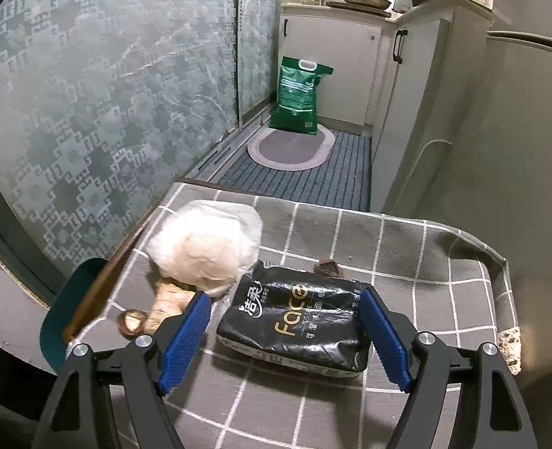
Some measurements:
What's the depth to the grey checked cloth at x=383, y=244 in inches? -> 6.3
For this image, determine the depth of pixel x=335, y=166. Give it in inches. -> 41.1
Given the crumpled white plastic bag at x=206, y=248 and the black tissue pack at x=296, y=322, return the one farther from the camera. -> crumpled white plastic bag
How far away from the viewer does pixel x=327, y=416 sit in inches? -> 3.6
